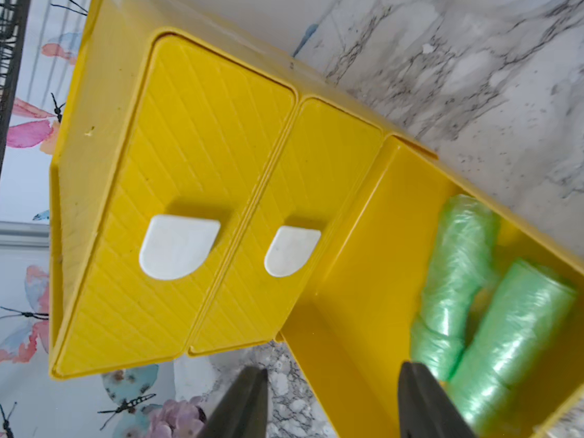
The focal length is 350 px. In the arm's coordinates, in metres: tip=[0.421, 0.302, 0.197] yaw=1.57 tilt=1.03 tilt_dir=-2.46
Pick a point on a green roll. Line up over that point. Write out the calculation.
Green roll: pixel (531, 305)
Where the gripper would land: (521, 340)
Gap right in the image ≈ 0.008 m
Gap up in the image ≈ 0.018 m
Image right, in the arm's axes = (cos(yaw), sin(yaw)) = (cos(1.57), sin(1.57)) = (0.001, 1.000)
Image up, in the arm's axes = (-sin(yaw), cos(yaw)) = (-1.000, 0.001)
Move = gap right × image right + gap up × image up = 0.008 × (0.001, 1.000) + 0.018 × (-1.000, 0.001) = (-0.018, 0.008) m
Target = tip + move = (0.421, 0.302) + (-0.018, 0.008) = (0.403, 0.310) m
Length of the move = √((-0.018)² + 0.008²) = 0.01970 m
Lined up before the move (within 0.02 m)? 0.01970 < 0.02, so yes
